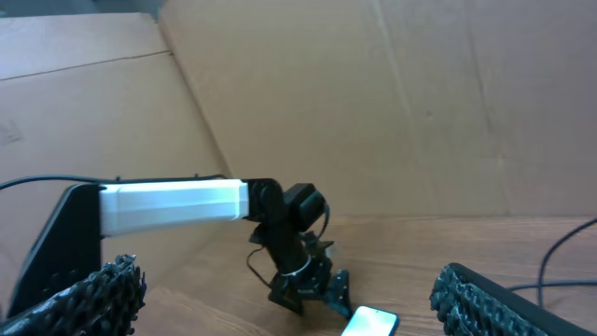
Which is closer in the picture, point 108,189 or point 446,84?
point 108,189

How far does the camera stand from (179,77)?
3.562 ft

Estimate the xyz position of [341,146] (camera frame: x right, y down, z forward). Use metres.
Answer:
(0.113, -0.050, 0.749)

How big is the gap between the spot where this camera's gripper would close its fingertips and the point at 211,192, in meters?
0.319

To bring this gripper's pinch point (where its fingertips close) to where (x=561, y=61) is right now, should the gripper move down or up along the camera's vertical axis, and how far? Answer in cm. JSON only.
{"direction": "up", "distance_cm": 18.9}

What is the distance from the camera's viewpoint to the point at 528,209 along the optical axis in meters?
0.555

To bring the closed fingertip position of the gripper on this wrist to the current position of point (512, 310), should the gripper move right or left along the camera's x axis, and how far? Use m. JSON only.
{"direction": "right", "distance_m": 0.048}

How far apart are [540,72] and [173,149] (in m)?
0.992

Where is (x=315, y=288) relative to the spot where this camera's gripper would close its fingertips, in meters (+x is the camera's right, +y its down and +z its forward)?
(0.031, 0.155, 0.373)

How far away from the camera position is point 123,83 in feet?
3.106

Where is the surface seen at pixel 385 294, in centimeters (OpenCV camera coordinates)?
(15.8, 22.5, 53.0)

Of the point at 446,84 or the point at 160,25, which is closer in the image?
the point at 446,84

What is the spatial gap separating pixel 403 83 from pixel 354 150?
0.199m

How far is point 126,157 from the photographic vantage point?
36.68 inches

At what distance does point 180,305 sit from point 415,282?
58.9cm

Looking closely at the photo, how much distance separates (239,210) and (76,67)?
78.6cm

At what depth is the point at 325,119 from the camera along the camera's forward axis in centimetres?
74.5

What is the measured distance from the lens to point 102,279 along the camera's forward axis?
0.077 meters

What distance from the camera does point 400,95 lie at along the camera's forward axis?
605 millimetres

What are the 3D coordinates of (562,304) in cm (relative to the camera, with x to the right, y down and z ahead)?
(34.9, 18.1, 39.3)

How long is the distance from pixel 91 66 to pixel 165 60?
236mm

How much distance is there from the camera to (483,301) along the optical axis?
0.248 ft

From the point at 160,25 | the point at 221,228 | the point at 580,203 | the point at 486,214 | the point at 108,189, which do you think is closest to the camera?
the point at 108,189

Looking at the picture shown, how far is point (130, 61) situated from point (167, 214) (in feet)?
2.681

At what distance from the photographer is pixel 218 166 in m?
1.160

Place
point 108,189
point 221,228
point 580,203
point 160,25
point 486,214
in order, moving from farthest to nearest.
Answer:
point 221,228
point 160,25
point 486,214
point 580,203
point 108,189

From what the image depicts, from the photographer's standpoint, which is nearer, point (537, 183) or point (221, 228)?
point (537, 183)
